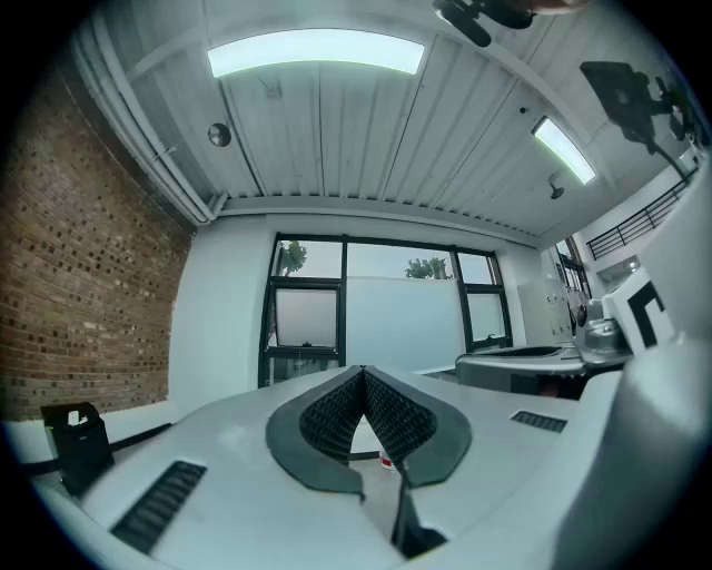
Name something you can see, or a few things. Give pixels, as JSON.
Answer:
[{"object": "window", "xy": [307, 316]}]

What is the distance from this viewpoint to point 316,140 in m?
1.222

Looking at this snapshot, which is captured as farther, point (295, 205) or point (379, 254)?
point (379, 254)

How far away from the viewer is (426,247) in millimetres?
2443

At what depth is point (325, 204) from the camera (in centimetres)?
190.4

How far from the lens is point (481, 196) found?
179.2 centimetres

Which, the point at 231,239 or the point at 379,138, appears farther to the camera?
the point at 231,239

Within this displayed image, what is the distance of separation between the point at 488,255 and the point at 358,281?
7.970 feet

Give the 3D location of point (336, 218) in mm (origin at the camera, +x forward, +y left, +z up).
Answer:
(2016, 276, 819)

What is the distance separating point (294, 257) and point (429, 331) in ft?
6.708

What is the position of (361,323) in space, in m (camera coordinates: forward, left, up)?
(1.974, -0.029, -0.471)

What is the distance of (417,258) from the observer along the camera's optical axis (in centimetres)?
237.9

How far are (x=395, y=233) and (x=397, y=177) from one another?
762 mm

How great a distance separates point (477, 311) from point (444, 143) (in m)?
2.272

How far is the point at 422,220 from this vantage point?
2.086 m

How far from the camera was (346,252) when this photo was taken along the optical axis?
215.7 cm

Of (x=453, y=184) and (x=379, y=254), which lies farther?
(x=379, y=254)

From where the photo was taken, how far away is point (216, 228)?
5.769 ft
